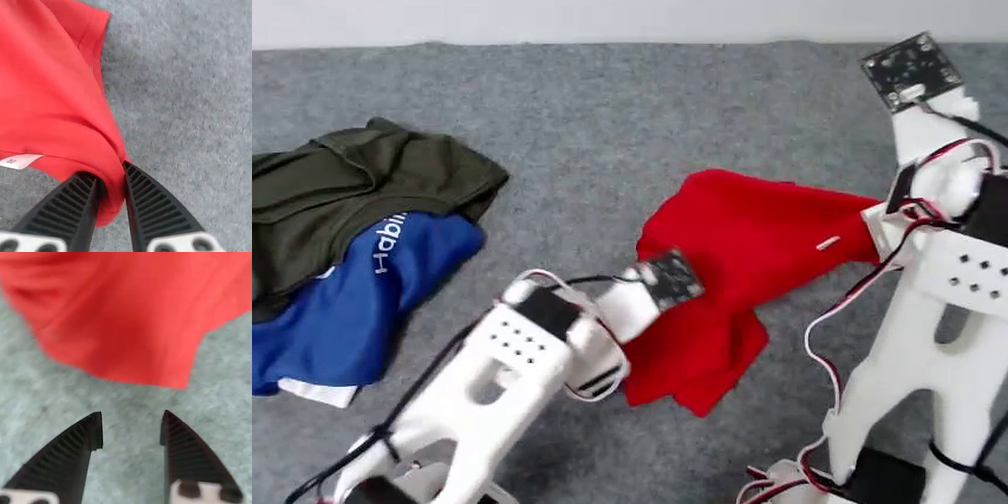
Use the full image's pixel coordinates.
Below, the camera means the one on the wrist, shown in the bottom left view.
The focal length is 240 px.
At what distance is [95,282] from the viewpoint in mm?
150

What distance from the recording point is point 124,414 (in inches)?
6.64

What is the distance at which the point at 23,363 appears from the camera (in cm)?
16.4

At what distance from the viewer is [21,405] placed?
0.561 ft

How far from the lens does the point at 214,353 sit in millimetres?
157

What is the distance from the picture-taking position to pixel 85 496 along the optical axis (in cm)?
18.5

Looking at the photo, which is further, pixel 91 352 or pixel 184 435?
pixel 91 352

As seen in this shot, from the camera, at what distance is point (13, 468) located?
0.18 metres

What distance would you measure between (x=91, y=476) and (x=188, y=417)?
0.281 ft

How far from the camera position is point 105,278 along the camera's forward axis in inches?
5.89

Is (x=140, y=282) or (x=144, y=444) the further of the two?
(x=144, y=444)

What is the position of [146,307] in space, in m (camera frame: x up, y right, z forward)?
(0.045, 0.013, 0.152)

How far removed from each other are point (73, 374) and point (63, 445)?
7.1 centimetres

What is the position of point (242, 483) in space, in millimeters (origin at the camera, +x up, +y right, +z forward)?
(-76, 84, 176)

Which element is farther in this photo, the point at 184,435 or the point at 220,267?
the point at 220,267

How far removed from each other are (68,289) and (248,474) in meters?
0.18

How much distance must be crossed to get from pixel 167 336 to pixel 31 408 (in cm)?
10.9
